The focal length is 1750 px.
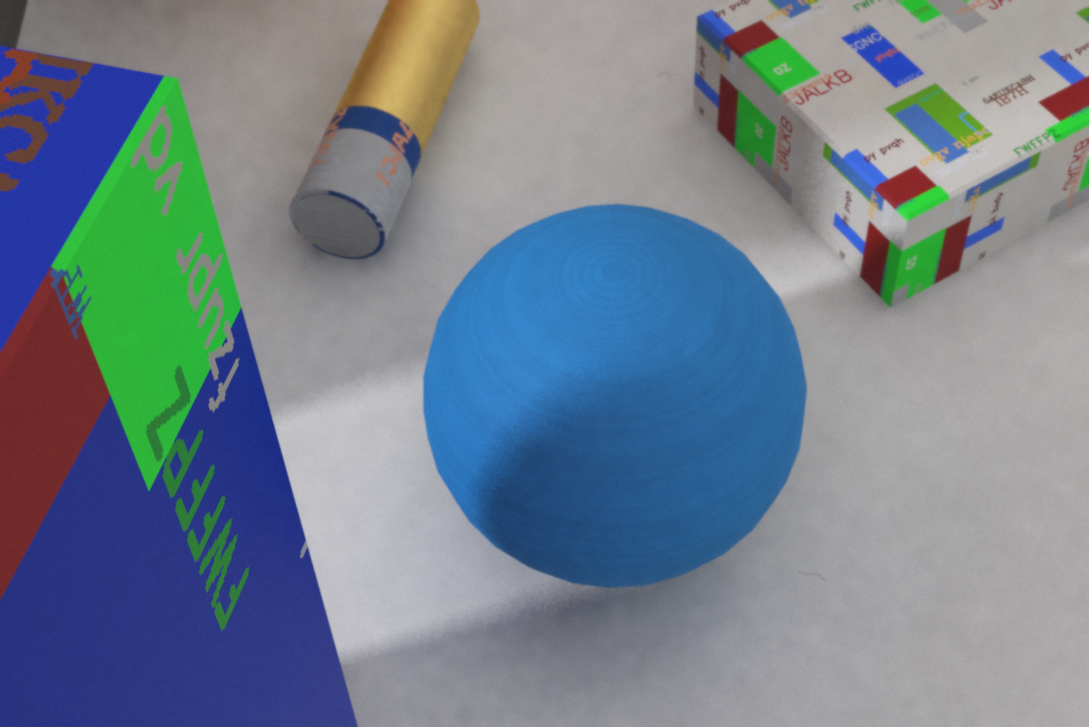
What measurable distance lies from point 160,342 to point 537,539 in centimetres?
13.1

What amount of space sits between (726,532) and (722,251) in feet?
0.153

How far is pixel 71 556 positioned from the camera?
6.09 inches

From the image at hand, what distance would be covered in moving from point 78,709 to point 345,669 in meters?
0.152

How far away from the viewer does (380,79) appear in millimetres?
374

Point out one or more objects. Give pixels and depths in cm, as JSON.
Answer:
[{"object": "battery", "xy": [382, 126], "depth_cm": 36.7}]

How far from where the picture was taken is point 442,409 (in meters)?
0.289

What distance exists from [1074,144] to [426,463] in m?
0.145

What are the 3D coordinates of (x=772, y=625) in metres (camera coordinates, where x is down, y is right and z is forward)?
(0.047, 0.041, 0.315)

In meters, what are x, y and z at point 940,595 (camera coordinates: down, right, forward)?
(0.042, 0.072, 0.317)

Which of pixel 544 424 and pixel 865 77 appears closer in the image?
pixel 544 424

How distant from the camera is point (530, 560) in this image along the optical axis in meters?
0.294

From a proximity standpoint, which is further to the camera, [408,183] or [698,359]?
[408,183]

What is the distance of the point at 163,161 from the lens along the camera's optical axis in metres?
0.157

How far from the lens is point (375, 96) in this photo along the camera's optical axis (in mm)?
371

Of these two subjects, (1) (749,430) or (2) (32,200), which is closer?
(2) (32,200)

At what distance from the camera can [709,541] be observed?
11.35 inches

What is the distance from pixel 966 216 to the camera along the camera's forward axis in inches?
13.68
